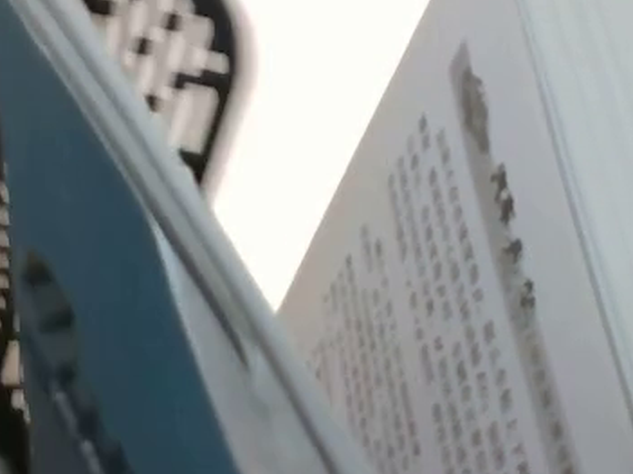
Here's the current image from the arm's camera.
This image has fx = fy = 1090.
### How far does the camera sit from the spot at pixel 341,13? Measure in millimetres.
approximately 571 millimetres

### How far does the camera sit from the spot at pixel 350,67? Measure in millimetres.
approximately 616 millimetres

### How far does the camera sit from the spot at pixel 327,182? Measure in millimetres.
approximately 712 millimetres

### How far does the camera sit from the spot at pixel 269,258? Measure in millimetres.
approximately 761 millimetres

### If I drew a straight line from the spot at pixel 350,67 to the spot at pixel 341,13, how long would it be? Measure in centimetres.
approximately 4.9 centimetres

